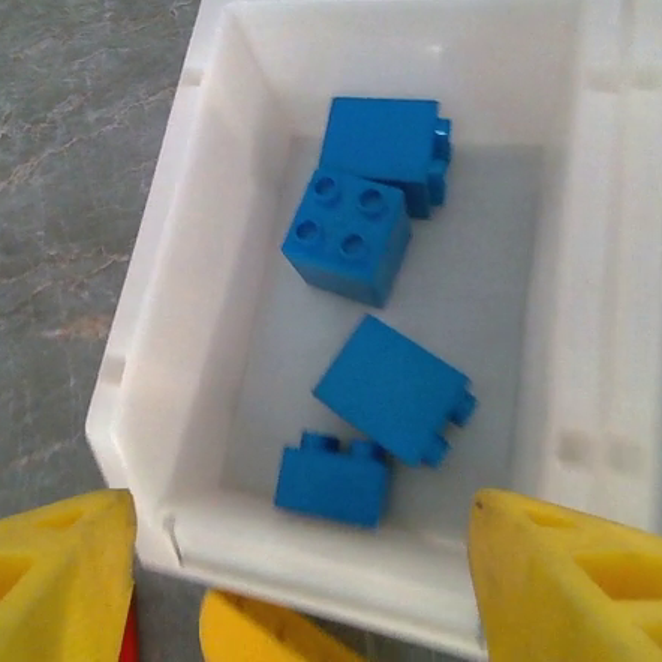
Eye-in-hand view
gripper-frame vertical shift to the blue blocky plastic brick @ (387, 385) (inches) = down 1.2
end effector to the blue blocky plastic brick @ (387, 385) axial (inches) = 3.1
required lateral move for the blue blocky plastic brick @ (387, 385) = right
